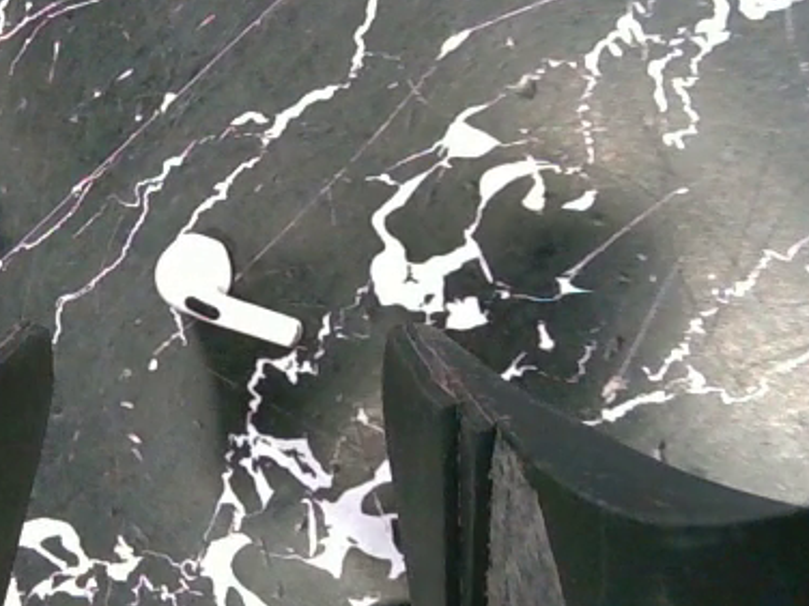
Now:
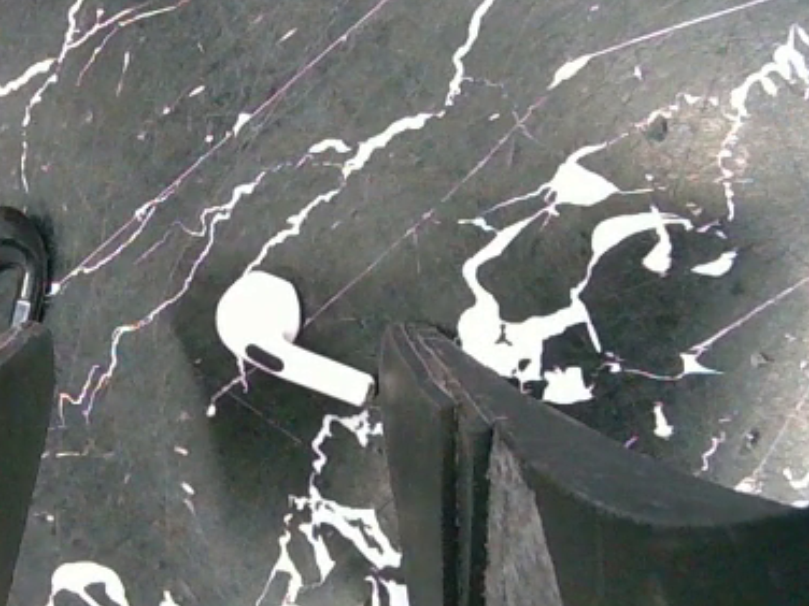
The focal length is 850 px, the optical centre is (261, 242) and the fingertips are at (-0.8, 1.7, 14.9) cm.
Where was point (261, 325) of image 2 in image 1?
[197, 282]
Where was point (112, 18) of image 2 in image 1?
[41, 10]
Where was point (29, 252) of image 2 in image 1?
out of view
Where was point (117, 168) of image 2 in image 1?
[53, 149]
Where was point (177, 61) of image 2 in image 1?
[105, 48]
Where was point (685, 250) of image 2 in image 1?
[556, 190]
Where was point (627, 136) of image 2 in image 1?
[504, 97]
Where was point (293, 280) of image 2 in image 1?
[223, 240]
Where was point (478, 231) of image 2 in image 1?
[384, 185]
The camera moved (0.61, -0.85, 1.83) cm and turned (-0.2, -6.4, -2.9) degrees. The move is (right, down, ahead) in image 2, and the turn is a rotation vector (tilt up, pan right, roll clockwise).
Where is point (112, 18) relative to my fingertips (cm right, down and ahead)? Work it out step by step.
Match in image 1: (41, 10)
Lens distortion: small
Corrected for the turn = (41, 10) rotated by (0.2, 6.4, 2.9) degrees = (151, 4)
Parallax in x = 151 - 112 = 39 px
Pixels from centre = 151 - 261 = -110 px
Depth = (focal length * move right - pixels from centre * move ahead) / parallax = (850 * 0.61 - (-110) * 1.83) / 39 = (518.5 - (-201.3)) / 39 = 719.8 / 39 = 18.5 cm
Right of the camera = (x - centre x) * depth / focal length = (112 - 261) * 18.5 / 850 = -3.2 cm
Down from the camera = (y - centre y) * depth / focal length = (18 - 242) * 18.5 / 850 = -4.9 cm
Offset = (right, down, depth) - fingertips = (-3.2, -4.9, 18.5) - (-0.8, 1.7, 14.9) = (-2.4, -6.6, 3.6) cm
Between the fingers? no
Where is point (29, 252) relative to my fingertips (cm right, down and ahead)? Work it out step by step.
Match in image 1: out of view, so can't triangulate
Depth by eye ~ 18.8 cm
Right of the camera = (x - centre x) * depth / focal length = (29 - 261) * 18.8 / 850 = -5.1 cm
Down from the camera = (y - centre y) * depth / focal length = (252 - 242) * 18.8 / 850 = 0.2 cm
Offset = (right, down, depth) - fingertips = (-5.1, 0.2, 18.8) - (-0.8, 1.7, 14.9) = (-4.3, -1.5, 3.9) cm
Between the fingers? no
